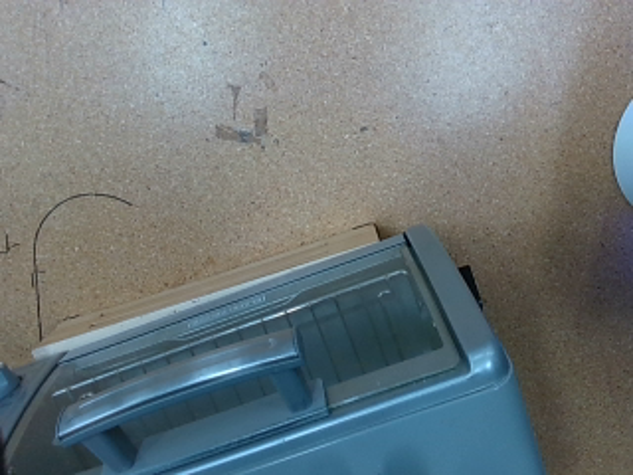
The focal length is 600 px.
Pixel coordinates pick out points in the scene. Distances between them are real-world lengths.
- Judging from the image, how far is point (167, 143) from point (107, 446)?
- 0.283 m
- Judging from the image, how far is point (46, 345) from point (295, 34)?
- 0.327 m
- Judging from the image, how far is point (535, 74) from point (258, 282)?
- 0.289 m
